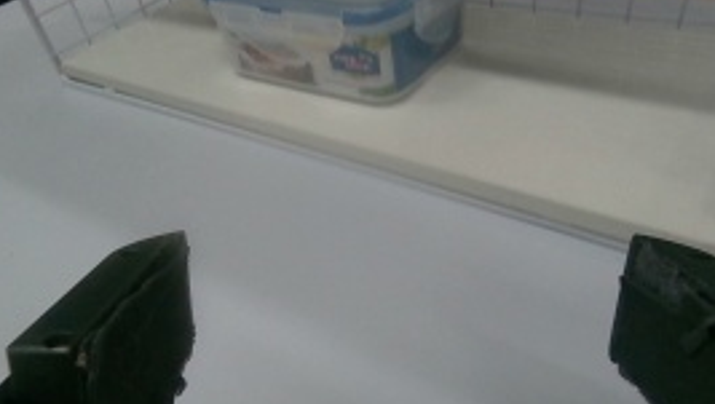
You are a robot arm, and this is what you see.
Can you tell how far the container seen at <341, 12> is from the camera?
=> 0.253 meters or so.
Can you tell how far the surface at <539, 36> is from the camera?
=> 0.323 meters or so.
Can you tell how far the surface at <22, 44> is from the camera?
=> 0.466 meters or so.
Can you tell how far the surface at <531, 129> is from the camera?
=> 0.255 meters or so.
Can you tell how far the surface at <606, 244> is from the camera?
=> 0.213 meters or so.
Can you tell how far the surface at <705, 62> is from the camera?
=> 0.279 meters or so.
